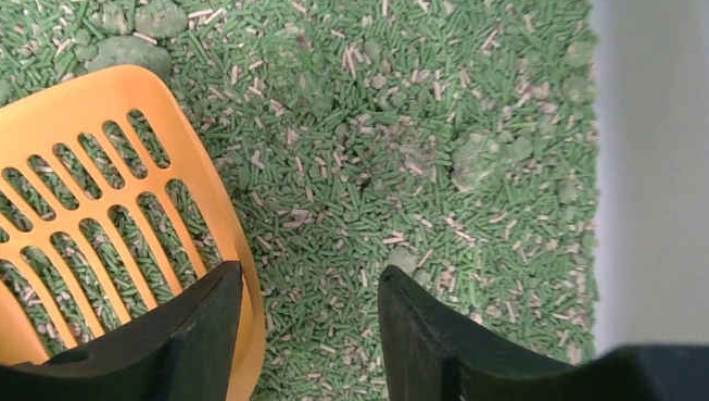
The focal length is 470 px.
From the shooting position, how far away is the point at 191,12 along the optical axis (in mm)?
162

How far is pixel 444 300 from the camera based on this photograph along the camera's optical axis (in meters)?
0.179

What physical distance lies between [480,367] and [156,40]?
0.150 meters

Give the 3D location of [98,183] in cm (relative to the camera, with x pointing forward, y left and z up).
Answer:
(14.8, 8.4, 0.6)

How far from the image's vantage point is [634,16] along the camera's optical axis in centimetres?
17.3

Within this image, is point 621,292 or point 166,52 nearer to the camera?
point 166,52

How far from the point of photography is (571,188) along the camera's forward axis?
0.182m

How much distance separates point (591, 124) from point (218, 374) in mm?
159

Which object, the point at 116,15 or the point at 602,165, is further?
the point at 602,165

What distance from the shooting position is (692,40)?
154 mm

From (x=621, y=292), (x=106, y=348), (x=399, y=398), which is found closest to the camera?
(x=106, y=348)

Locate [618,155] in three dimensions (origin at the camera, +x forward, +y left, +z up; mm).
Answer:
(182, -97, 16)

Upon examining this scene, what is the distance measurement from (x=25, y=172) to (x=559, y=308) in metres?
0.195

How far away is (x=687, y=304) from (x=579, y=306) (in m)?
0.035

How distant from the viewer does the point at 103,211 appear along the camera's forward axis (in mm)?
153

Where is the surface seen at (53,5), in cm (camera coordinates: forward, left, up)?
(15.6, 10.5, 6.8)

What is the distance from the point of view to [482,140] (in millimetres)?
168

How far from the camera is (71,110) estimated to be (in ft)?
0.441

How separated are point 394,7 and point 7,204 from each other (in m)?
0.151

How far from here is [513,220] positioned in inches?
7.12

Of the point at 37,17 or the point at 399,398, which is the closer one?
the point at 399,398

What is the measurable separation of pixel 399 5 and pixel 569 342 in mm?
143

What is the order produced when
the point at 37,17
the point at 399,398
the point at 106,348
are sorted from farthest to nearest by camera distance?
the point at 37,17, the point at 399,398, the point at 106,348
